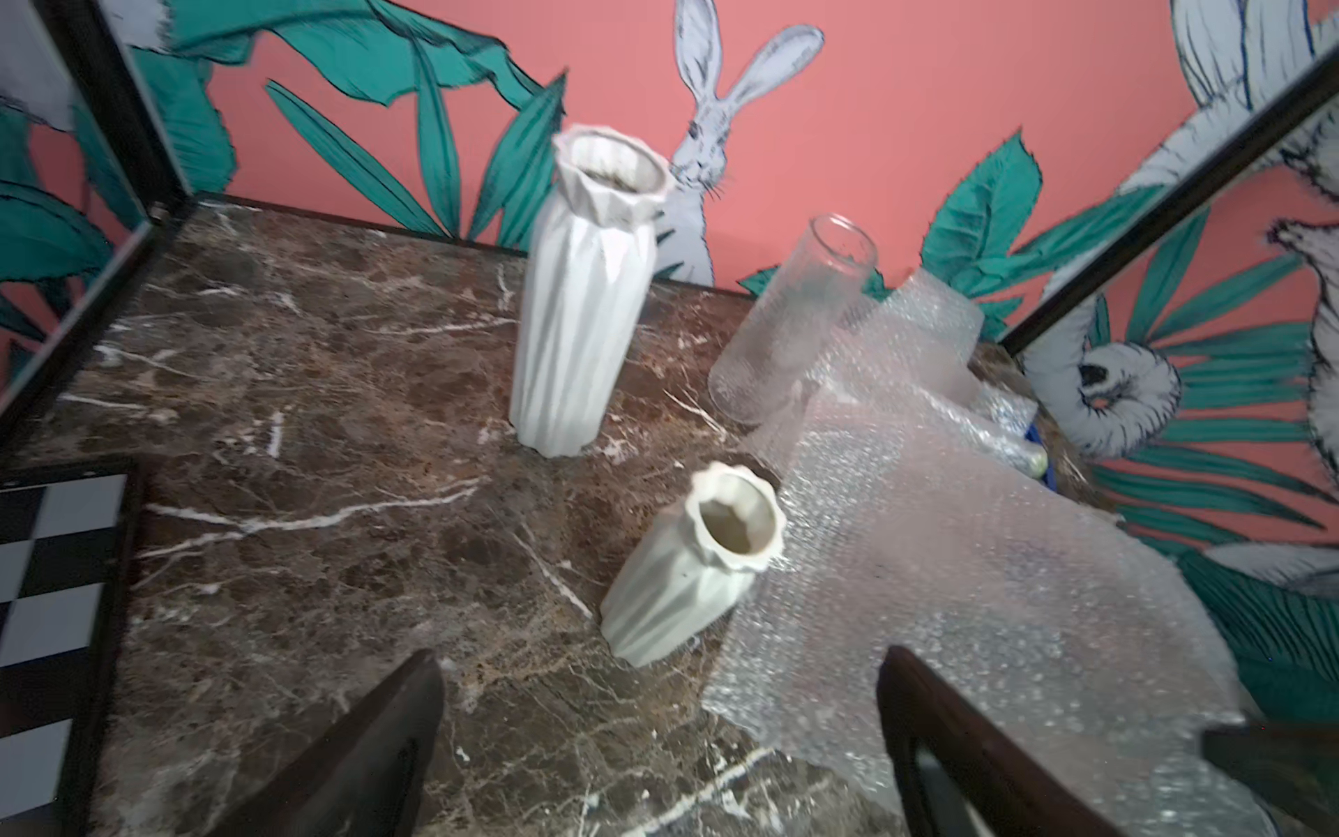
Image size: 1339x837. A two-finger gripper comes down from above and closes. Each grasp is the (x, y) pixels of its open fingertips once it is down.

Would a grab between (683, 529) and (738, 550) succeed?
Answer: No

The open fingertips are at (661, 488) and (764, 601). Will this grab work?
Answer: Yes

